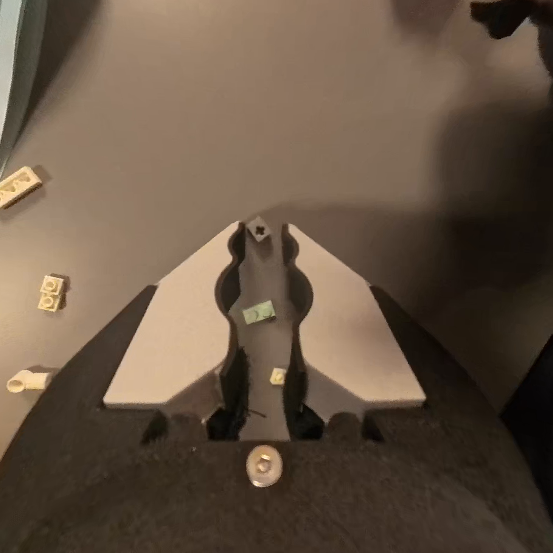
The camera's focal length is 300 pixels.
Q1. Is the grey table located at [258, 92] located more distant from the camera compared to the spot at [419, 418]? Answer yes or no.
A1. yes

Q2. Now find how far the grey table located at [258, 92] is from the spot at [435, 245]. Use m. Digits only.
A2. 0.124

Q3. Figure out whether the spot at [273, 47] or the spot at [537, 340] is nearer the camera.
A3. spot at [273, 47]

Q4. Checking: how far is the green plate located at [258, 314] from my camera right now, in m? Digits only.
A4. 0.163

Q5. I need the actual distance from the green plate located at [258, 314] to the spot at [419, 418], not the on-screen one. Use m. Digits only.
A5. 0.106

